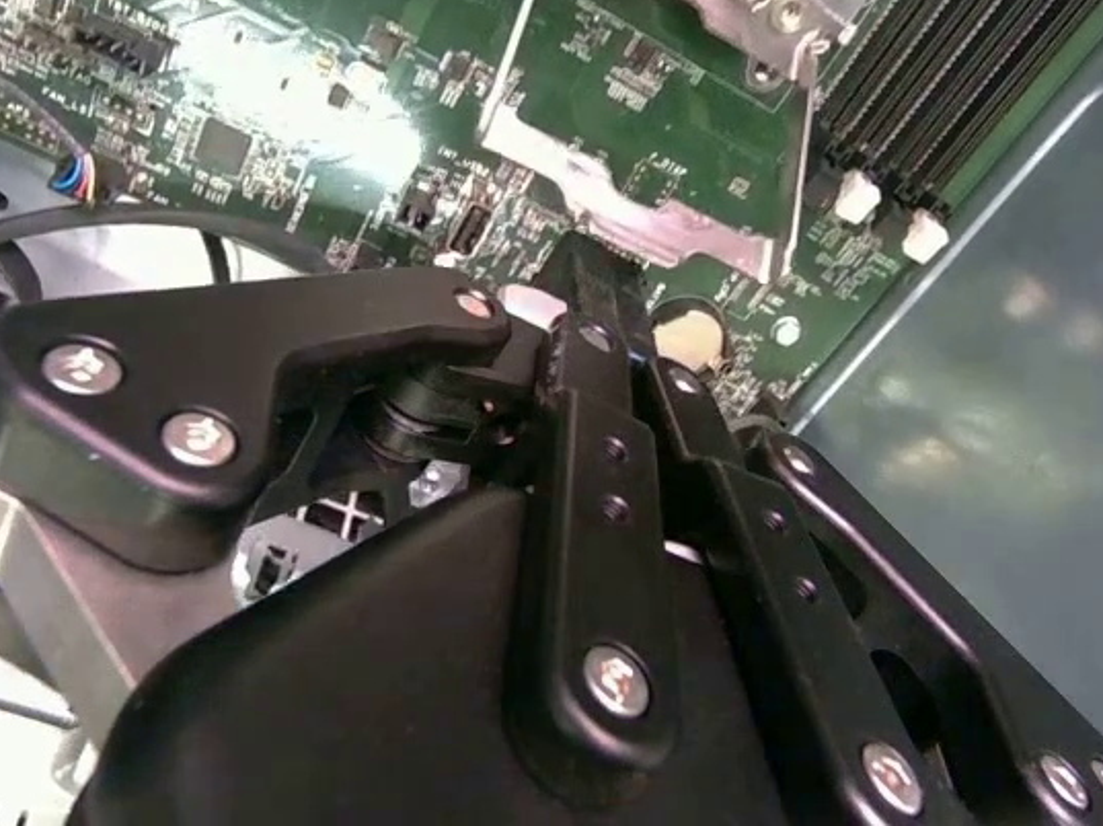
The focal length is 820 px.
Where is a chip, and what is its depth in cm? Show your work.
Position in the image: (220, 146)
Edge pixels: (199, 137), (245, 160)
Apparent size = sqrt((245 - 199)^2 + (160 - 137)^2) = 51 px
Physical size: about 1.1 cm
Distance from the camera = focal length * physical size / apparent size = 820 * 1.1 / 51 = 17.7 cm
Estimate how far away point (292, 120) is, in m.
0.186
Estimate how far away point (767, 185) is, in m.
0.197
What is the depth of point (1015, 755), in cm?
8.0
